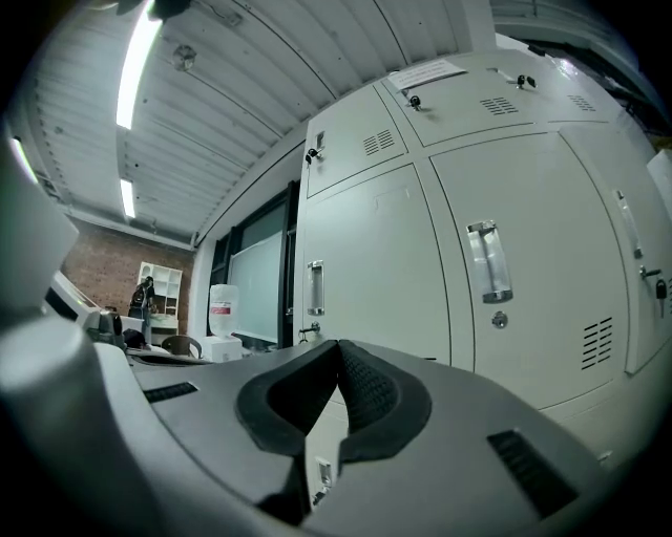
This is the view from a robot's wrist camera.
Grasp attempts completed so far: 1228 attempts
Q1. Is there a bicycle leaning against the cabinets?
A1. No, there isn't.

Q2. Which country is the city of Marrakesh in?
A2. Marrakesh is in Morocco.

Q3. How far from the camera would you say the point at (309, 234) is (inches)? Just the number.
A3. 14

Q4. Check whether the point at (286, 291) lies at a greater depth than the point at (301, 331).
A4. Yep.

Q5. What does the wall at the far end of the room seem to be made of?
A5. It seems to be made of brick.

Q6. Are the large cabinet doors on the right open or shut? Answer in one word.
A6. Shut

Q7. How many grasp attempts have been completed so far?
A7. So far, 1228 grasp attempts have been completed.

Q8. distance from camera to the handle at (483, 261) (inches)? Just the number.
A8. 7

